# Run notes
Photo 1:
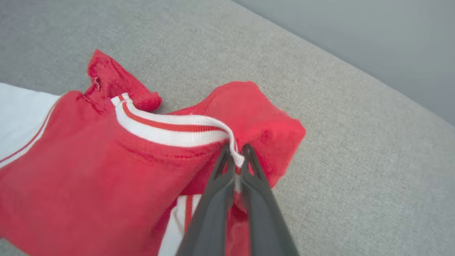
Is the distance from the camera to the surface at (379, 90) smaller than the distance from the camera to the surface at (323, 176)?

No.

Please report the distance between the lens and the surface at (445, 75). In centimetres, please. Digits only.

35.3

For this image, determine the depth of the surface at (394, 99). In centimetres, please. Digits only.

26.0

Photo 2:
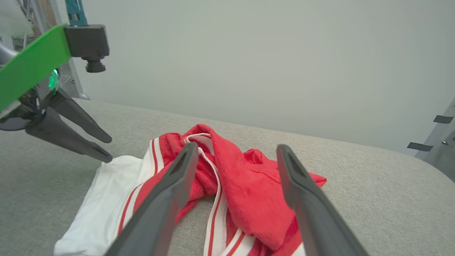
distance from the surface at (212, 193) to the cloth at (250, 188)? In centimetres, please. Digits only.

5.3

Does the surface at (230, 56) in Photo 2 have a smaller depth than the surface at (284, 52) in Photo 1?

No.

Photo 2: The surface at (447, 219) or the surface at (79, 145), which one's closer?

surface at (79, 145)

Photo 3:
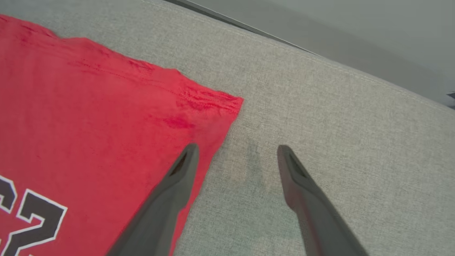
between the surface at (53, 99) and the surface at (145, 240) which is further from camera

surface at (53, 99)

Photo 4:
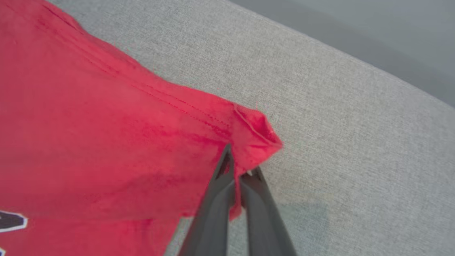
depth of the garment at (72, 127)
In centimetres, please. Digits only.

15.0

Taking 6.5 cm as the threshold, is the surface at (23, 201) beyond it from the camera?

Yes.

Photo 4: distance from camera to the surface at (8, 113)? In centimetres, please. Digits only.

14.6

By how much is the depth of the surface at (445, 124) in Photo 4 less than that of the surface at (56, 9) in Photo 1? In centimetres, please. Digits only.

4.4

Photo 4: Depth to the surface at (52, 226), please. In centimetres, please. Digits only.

13.9

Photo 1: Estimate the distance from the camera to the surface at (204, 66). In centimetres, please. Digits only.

23.2

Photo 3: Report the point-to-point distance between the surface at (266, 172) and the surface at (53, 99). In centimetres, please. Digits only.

20.9

